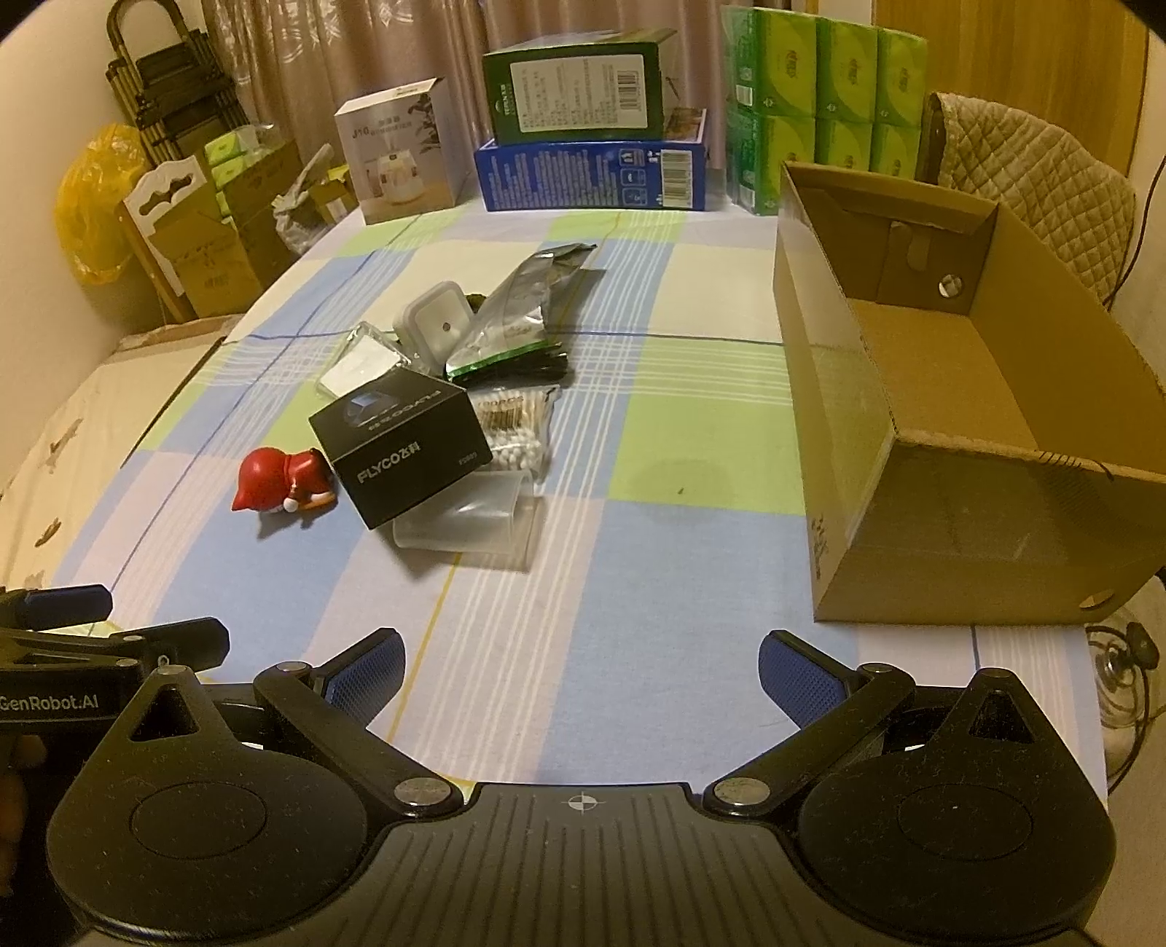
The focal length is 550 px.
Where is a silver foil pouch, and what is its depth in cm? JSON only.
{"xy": [509, 312], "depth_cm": 37.8}
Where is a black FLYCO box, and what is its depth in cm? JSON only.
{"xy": [401, 444], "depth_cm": 26.4}
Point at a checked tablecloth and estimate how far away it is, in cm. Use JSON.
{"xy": [656, 525], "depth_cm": 31.0}
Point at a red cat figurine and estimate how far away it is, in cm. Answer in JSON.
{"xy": [280, 480], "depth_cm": 32.3}
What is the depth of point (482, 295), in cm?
46.4
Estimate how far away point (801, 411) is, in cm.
32.7
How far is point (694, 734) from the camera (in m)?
0.233
